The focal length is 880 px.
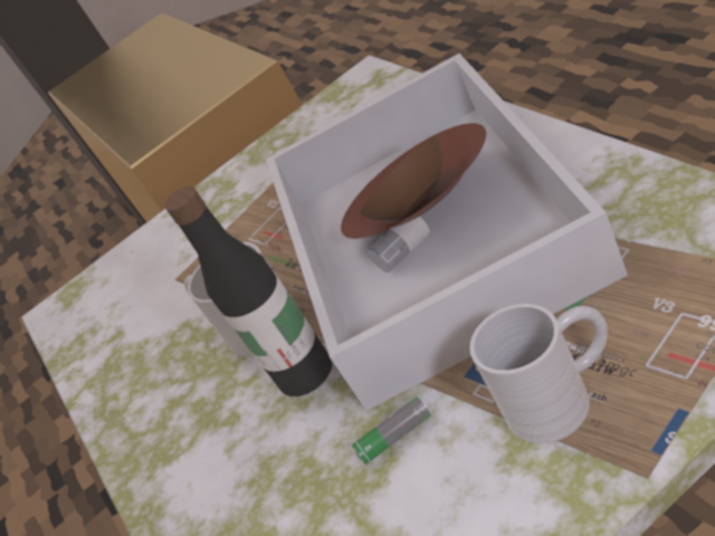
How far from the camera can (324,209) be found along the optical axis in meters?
1.059

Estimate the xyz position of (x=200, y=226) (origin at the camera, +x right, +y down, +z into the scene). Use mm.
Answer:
(-131, -35, 737)

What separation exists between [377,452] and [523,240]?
26.3cm

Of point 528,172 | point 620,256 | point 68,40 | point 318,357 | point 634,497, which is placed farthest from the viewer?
point 68,40

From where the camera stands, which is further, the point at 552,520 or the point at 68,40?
the point at 68,40

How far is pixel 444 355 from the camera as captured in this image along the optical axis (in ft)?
2.556

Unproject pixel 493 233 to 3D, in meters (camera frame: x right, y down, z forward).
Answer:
(0.137, -0.034, 0.891)

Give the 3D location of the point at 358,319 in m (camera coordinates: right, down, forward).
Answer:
(0.001, 0.052, 0.885)

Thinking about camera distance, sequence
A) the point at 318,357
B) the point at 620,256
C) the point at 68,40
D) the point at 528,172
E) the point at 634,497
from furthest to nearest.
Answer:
the point at 68,40, the point at 528,172, the point at 318,357, the point at 620,256, the point at 634,497

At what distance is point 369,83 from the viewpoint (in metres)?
1.257

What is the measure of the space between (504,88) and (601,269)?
6.945ft

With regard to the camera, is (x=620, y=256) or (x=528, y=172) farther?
(x=528, y=172)

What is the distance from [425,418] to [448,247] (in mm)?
220

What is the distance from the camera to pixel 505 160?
97.3 centimetres

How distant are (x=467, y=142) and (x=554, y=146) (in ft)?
0.329

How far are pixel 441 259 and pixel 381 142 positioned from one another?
232mm

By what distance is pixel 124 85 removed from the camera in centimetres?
233.8

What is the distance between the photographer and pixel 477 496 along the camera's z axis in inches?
26.79

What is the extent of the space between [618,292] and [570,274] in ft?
0.152

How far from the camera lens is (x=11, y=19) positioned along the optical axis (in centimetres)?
264.4

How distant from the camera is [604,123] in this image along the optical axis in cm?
243.6

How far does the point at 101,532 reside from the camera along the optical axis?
83.74 inches

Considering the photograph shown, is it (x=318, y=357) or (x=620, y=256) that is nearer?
(x=620, y=256)
